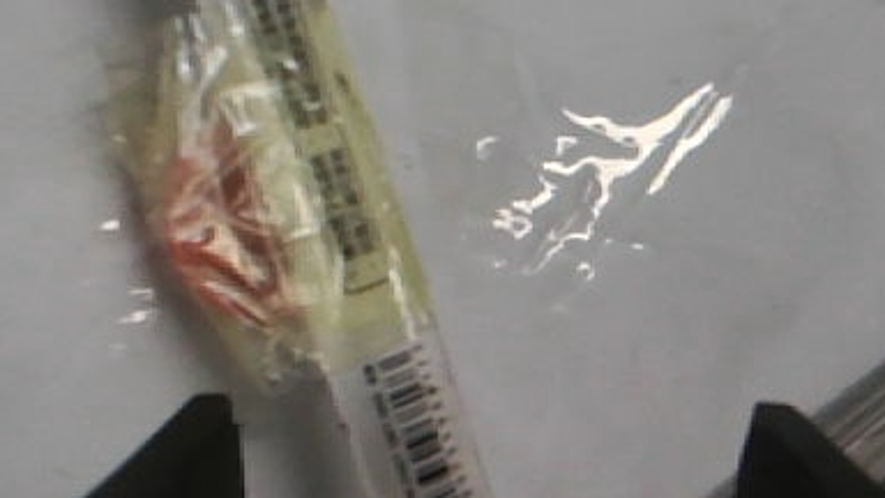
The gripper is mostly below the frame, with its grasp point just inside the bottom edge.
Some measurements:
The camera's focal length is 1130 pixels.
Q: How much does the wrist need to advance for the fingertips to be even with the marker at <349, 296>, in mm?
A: Roughly 28 mm.
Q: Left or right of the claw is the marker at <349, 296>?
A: That's left.
